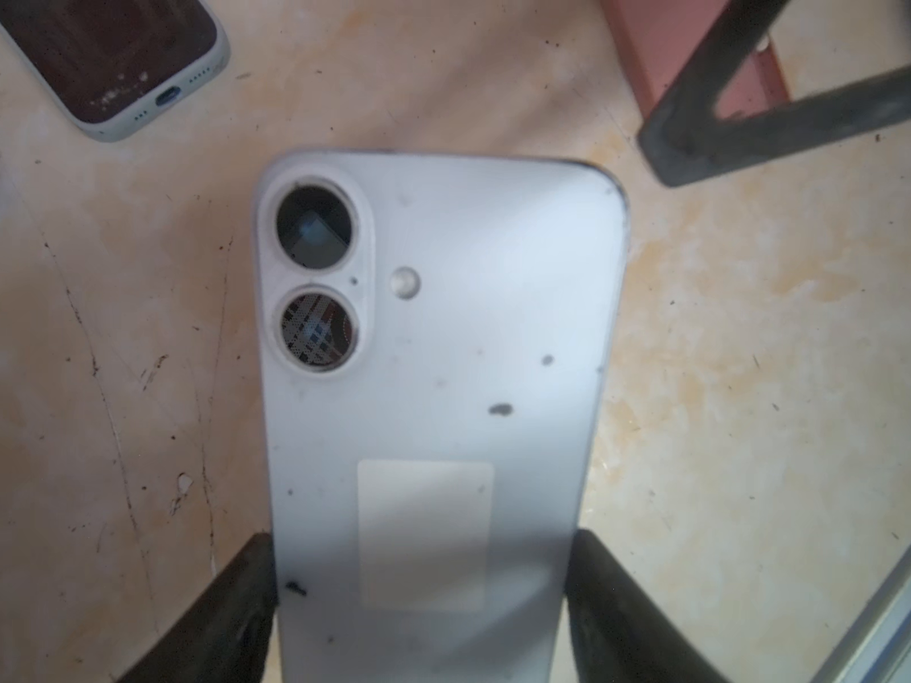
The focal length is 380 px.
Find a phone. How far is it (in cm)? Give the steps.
Location: (440, 271)
Edge pixels: (265, 416), (596, 416)
Size in pixels = 596 − 265 = 331 px
Physical size ≈ 6.7 cm
Distance from the camera = focal length × physical size / size in pixels = 380 × 6.7 / 331 = 7.7 cm
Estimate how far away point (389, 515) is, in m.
0.09
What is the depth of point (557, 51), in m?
0.19
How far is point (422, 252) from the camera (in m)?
0.07
